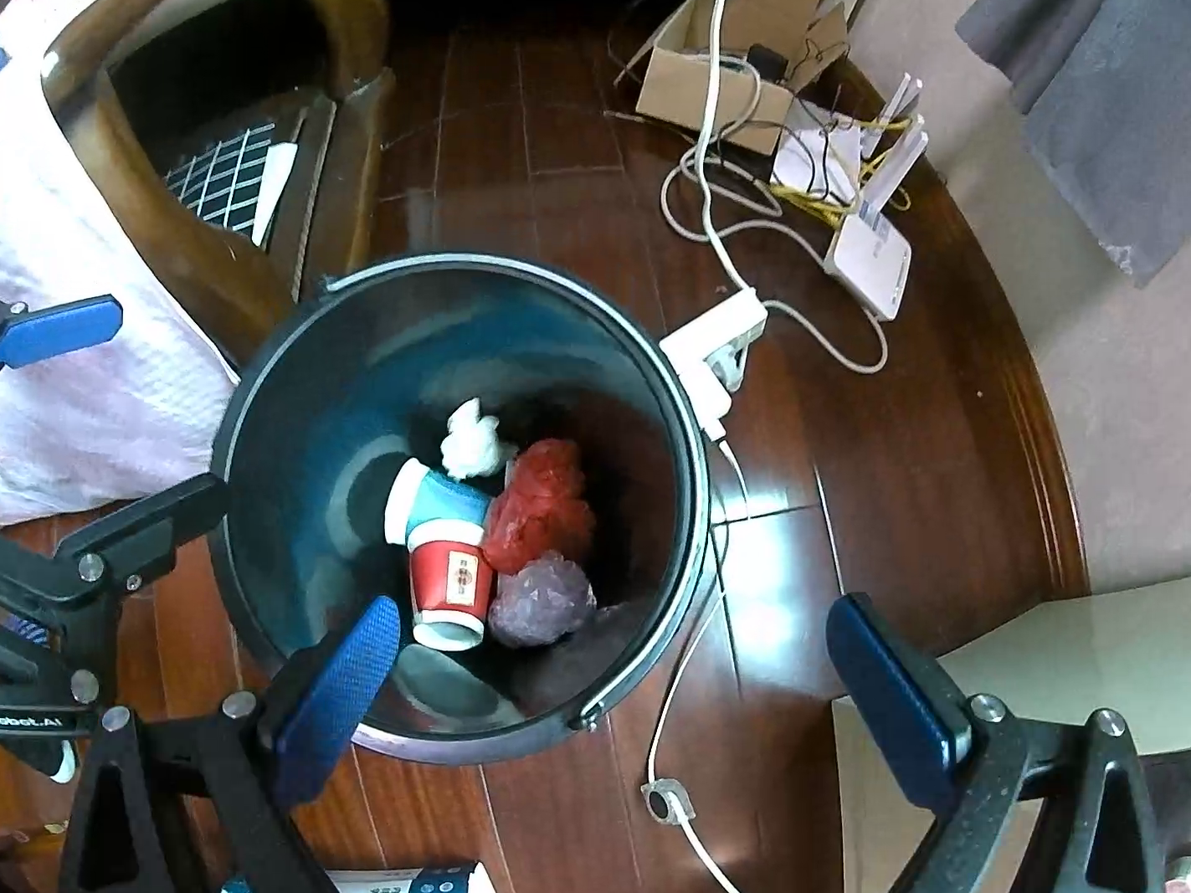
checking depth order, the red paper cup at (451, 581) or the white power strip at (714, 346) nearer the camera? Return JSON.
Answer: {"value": "red paper cup"}
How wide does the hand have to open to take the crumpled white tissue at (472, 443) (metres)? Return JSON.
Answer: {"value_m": 0.049}
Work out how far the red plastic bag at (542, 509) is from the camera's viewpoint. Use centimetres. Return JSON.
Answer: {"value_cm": 36.3}
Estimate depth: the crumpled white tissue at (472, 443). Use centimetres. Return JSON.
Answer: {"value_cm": 37.9}
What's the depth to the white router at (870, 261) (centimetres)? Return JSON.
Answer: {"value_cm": 52.5}
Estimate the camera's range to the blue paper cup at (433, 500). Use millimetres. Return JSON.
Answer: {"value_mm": 383}
